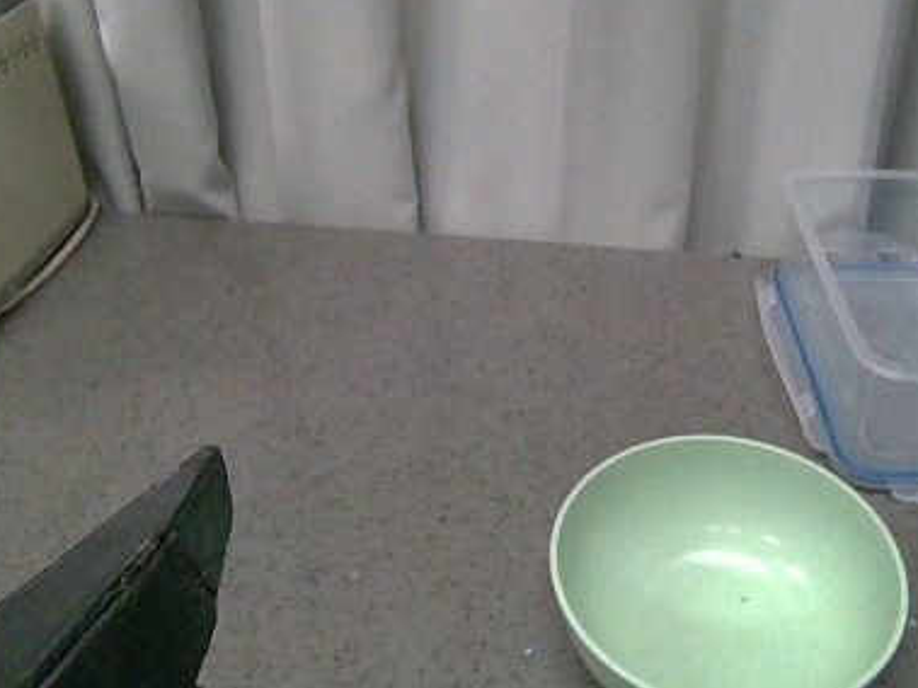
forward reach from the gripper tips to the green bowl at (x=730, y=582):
22 cm
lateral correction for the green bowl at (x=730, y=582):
right
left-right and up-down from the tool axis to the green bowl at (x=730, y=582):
8 cm to the right, 26 cm down
